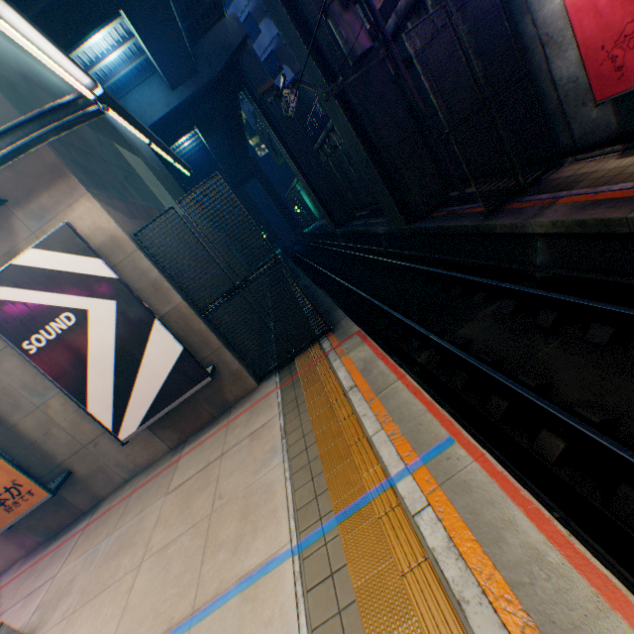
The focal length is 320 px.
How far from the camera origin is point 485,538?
9.24 feet

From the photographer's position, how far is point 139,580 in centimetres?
511

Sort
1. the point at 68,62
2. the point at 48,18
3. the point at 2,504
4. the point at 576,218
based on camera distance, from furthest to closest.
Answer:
the point at 48,18, the point at 2,504, the point at 576,218, the point at 68,62

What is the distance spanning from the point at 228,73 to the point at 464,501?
93.0 feet

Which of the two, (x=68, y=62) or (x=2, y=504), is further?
(x=2, y=504)

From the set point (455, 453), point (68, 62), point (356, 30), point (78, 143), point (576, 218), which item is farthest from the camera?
point (356, 30)

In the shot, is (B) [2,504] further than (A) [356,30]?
No

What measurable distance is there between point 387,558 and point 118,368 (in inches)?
261

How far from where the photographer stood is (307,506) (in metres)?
4.30

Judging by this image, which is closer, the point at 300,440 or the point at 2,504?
the point at 300,440

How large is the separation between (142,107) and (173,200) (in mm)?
11099

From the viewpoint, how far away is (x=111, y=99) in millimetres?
5582

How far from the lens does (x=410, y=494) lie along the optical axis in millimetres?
3557

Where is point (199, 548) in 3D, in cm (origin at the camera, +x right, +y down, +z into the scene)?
(-180, 355, 486)

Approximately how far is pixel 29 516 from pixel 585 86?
17.5 metres

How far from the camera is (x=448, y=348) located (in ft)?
22.0

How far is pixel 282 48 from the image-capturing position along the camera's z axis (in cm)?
2581

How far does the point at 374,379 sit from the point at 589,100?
26.7 ft

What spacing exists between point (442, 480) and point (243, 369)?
606 cm

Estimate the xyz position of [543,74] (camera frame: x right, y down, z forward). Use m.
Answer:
(5.54, -5.92, 7.75)

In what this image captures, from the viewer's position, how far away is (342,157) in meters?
22.7

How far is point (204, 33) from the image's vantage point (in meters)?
20.4

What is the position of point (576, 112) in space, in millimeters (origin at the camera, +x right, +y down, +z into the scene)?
(6244, -4931, 7641)
